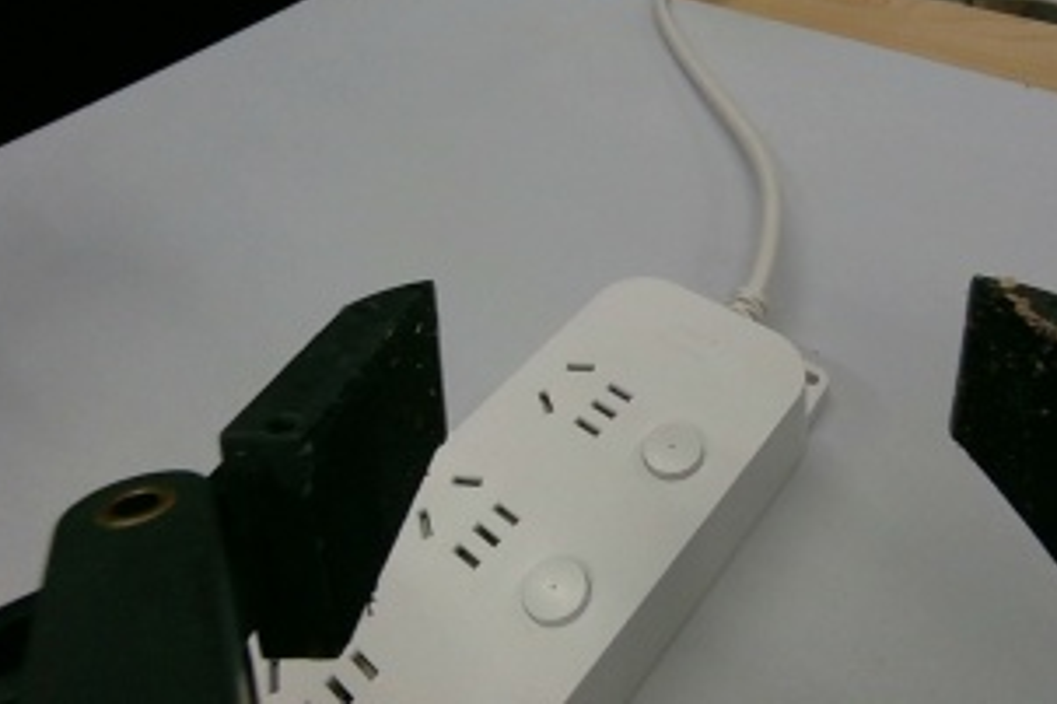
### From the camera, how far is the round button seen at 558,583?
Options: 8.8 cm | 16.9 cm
16.9 cm

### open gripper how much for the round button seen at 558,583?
1.5 cm

